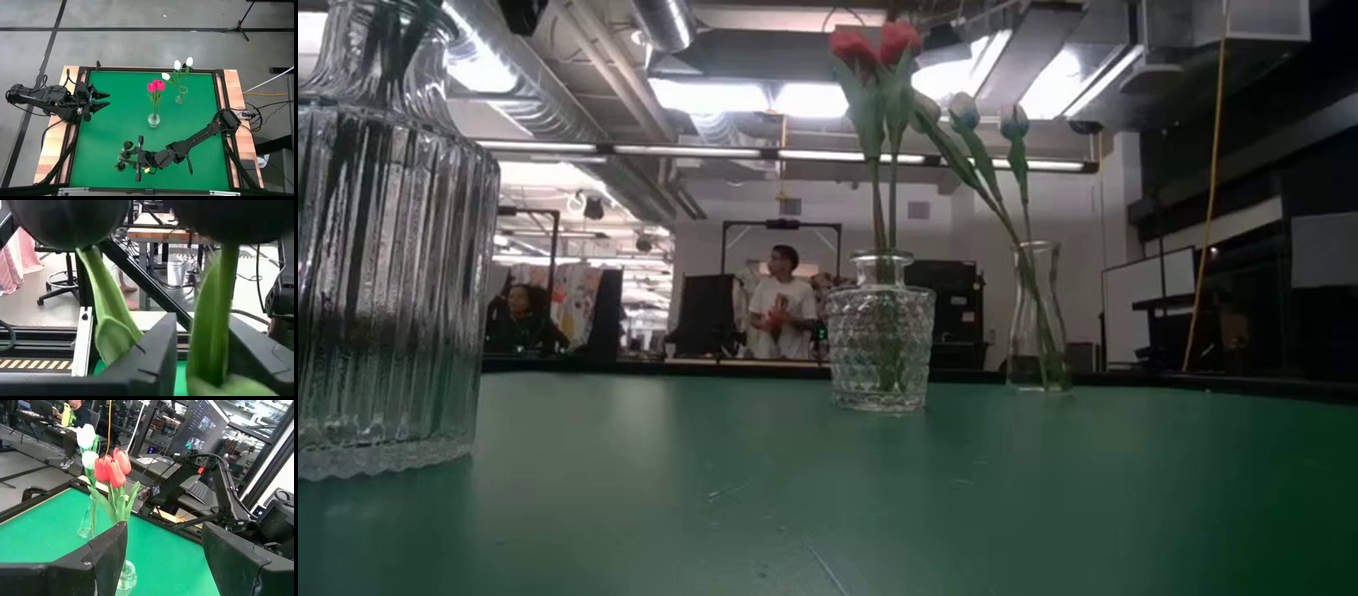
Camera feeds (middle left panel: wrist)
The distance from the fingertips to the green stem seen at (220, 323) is 3 cm.
